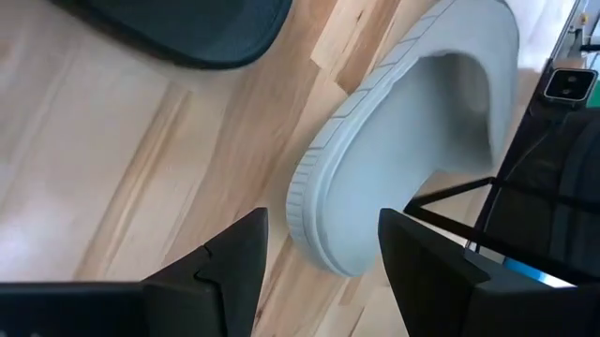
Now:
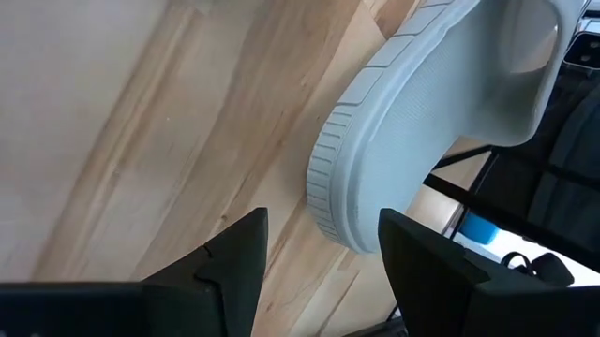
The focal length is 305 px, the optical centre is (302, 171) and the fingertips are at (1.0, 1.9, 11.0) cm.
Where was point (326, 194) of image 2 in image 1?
[300, 221]
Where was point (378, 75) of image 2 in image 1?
[339, 123]
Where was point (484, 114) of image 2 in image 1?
[456, 149]
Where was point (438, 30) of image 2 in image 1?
[385, 84]
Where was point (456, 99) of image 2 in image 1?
[423, 138]
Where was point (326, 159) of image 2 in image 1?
[298, 193]
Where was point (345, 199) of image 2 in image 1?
[315, 223]
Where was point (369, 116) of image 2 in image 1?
[330, 155]
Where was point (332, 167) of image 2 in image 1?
[303, 198]
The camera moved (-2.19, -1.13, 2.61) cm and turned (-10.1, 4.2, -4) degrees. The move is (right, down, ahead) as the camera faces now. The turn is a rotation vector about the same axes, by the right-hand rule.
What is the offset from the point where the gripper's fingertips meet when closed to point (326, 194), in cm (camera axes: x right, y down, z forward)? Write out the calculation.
Match in image 1: (300, 221)
Lens distortion: small
Corrected for the turn = (300, 221) rotated by (10.1, -4.2, 4) degrees = (276, 166)
Disparity in x = 276 - 326 = -50 px
Pixels from centre = 276 - 302 = -26 px
Depth = (focal length · move right - pixels from centre · move ahead) / disparity = (305 · (-2.19) - (-26) · 2.61) / (-50) = (-667.95 - (-67.86)) / (-50) = -600.09 / (-50) = 12.0 cm
Right of the camera = (x - centre x) · depth / focal length = (326 - 302) · 12.0 / 305 = 0.9 cm
Down from the camera = (y - centre y) · depth / focal length = (194 - 171) · 12.0 / 305 = 0.9 cm
Offset = (right, down, depth) - fingertips = (0.9, 0.9, 12.0) - (1.0, 1.9, 11.0) = (-0.1, -1.0, 1.0) cm
Between the fingers? maybe
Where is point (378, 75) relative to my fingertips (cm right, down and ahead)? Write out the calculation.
Match in image 1: (339, 123)
Lens distortion: small
Corrected for the turn = (339, 123) rotated by (10.1, -4.2, 4) degrees = (323, 68)
Disparity in x = 323 - 378 = -55 px
Pixels from centre = 323 - 302 = 21 px
Depth = (focal length · move right - pixels from centre · move ahead) / disparity = (305 · (-2.19) - 21 · 2.61) / (-55) = (-667.95 - 54.81) / (-55) = -722.76 / (-55) = 13.1 cm
Right of the camera = (x - centre x) · depth / focal length = (378 - 302) · 13.1 / 305 = 3.3 cm
Down from the camera = (y - centre y) · depth / focal length = (75 - 171) · 13.1 / 305 = -4.1 cm
Offset = (right, down, depth) - fingertips = (3.3, -4.1, 13.1) - (1.0, 1.9, 11.0) = (2.3, -6.0, 2.1) cm
Between the fingers? no
